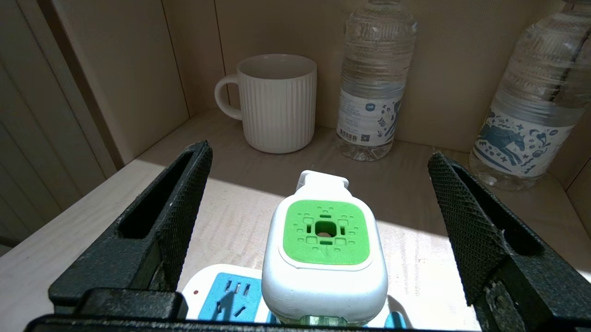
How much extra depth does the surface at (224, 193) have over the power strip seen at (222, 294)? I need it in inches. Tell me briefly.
4.8 inches farther.
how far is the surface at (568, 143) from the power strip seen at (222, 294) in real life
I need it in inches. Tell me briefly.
Somewhere around 14.5 inches.
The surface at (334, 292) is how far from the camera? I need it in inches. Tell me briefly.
3.8 inches from the camera.
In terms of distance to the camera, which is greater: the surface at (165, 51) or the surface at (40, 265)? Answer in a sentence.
The surface at (165, 51) is further.
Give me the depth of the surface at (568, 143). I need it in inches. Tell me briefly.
12.1 inches, roughly.
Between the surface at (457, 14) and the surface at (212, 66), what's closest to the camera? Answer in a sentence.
The surface at (457, 14) is nearer.
